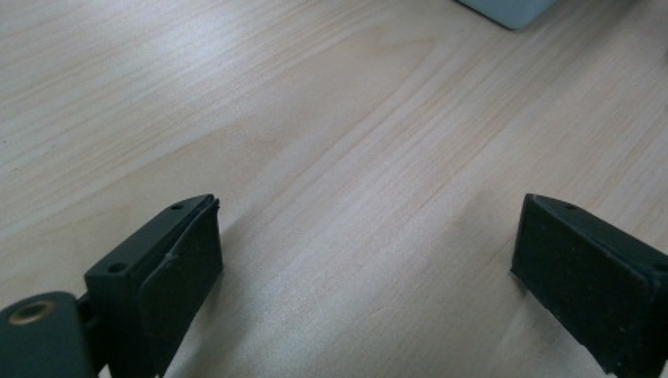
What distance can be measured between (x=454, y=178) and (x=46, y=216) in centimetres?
14.7

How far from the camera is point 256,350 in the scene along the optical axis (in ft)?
0.328

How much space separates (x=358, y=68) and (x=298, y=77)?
2.8cm

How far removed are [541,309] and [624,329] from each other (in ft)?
0.094

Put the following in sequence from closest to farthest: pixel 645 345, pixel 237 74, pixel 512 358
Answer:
pixel 645 345
pixel 512 358
pixel 237 74

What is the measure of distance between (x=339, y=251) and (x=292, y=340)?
3.1 centimetres

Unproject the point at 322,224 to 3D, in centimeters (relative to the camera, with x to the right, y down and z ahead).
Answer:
(-0.4, 1.3, 12.1)

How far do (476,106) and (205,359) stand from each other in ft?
0.439

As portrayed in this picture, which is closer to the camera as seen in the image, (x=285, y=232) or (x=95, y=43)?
(x=285, y=232)

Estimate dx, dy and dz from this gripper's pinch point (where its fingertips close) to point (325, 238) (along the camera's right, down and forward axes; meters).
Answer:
(-0.013, 0.010, 0.004)

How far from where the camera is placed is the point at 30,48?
0.521ft

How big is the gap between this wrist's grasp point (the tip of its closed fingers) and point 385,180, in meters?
0.020

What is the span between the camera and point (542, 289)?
0.270ft

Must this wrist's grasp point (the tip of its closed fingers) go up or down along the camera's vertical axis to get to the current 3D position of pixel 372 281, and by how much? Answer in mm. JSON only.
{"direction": "down", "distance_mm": 23}

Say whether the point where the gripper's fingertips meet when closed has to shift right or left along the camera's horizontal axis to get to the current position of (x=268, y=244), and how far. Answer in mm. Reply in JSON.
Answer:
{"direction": "left", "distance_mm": 32}

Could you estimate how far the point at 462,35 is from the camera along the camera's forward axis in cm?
16.6

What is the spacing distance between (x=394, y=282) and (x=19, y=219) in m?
0.131

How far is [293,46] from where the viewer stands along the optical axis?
15.9cm

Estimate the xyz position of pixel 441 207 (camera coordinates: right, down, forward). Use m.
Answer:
(0.039, 0.007, 0.122)

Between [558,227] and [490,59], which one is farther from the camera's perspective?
[490,59]

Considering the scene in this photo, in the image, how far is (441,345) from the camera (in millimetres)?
101

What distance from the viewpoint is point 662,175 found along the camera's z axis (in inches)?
4.74

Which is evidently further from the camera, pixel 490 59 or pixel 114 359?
pixel 490 59

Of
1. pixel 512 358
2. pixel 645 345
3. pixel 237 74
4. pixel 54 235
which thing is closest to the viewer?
pixel 645 345

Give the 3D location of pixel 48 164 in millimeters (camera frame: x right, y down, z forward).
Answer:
(-108, -9, 128)

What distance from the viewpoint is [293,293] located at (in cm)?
11.1

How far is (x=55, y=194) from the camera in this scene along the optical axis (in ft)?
0.402
